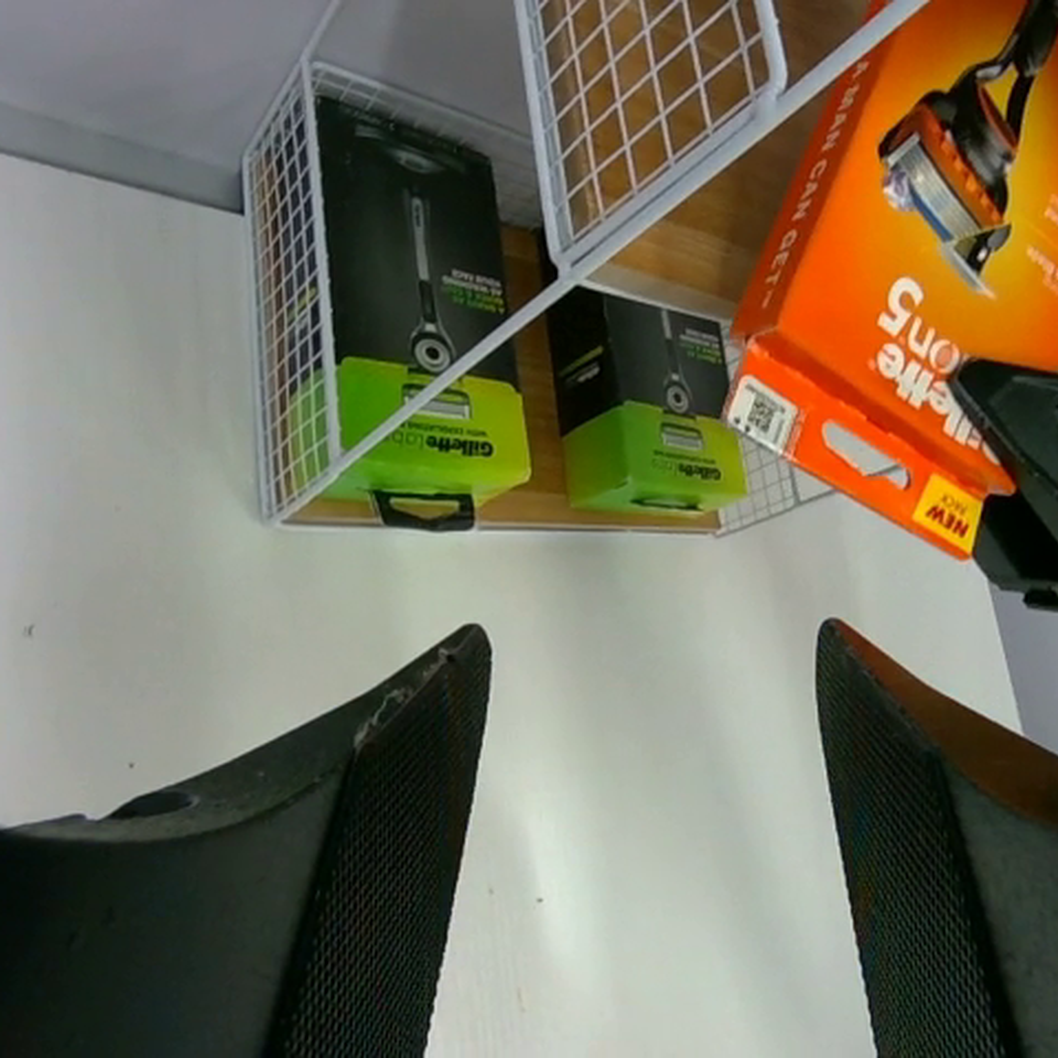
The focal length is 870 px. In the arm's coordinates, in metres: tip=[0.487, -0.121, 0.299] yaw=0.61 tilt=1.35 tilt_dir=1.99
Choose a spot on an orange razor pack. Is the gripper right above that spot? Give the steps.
Orange razor pack: pixel (962, 221)
Spot straight below the gripper: (196, 789)
Offset right in the image ≈ 0.097 m
Offset up in the image ≈ 0.135 m
Image right, in the arm's axes = (cos(yaw), sin(yaw)) = (cos(0.61), sin(0.61)) = (0.820, 0.573)
Image up, in the arm's axes = (-sin(yaw), cos(yaw)) = (-0.573, 0.820)
Move = offset right * image right + offset up * image up = 0.097 * (0.820, 0.573) + 0.135 * (-0.573, 0.820) = (0.002, 0.166) m
Target = tip + move = (0.487, -0.121) + (0.002, 0.166) = (0.489, 0.045) m
Length of the move = sqrt(0.002^2 + 0.166^2) = 0.166 m
Lined up (within 0.02 m)? 0.166 >= 0.02, so no
